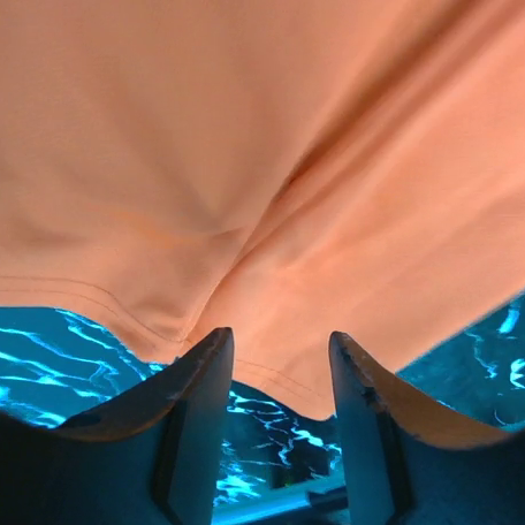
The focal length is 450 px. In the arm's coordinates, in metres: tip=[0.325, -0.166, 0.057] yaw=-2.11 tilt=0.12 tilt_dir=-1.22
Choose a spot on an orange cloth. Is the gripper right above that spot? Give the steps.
Orange cloth: at (288, 173)
Going straight down, the gripper lands at: (273, 258)
Offset right in the image ≈ 0.005 m
Offset up in the image ≈ 0.038 m
Image right, in the arm's axes = (cos(yaw), sin(yaw)) = (cos(-2.11), sin(-2.11)) = (-0.513, -0.858)
Image up, in the arm's axes = (-sin(yaw), cos(yaw)) = (0.858, -0.513)
Move = offset right × image right + offset up × image up = 0.005 × (-0.513, -0.858) + 0.038 × (0.858, -0.513) = (0.030, -0.024) m
Goal = tip + move = (0.325, -0.166) + (0.030, -0.024) = (0.355, -0.190) m
Distance to move = √(0.030² + (-0.024)²) = 0.038 m
Lined up (within 0.02 m)? 0.038 ≥ 0.02, so no
